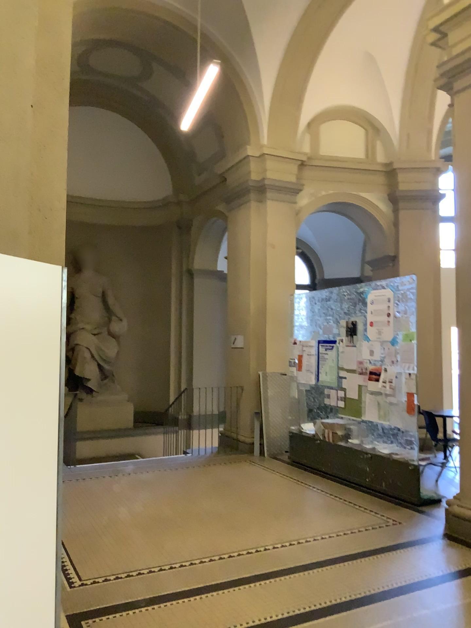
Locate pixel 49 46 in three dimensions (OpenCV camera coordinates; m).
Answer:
(-0.94, -1.32, 2.65)

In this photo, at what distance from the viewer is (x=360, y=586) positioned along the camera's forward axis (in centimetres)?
357

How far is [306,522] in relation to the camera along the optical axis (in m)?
4.89

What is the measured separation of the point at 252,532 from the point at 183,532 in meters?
0.60

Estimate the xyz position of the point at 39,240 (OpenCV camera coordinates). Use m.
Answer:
(-0.92, -0.32, 2.47)

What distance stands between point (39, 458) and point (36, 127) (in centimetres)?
159

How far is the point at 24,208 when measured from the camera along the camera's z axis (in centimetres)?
243

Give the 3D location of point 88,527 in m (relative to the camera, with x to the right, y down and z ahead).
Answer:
(-1.27, 1.91, 4.55)

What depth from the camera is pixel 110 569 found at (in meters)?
3.73

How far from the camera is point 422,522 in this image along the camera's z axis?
4.83 meters

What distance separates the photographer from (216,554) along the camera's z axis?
407 cm

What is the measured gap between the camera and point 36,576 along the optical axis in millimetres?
1929

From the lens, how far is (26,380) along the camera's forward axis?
75.0 inches

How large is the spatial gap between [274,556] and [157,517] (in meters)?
1.34

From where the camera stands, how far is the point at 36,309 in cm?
196
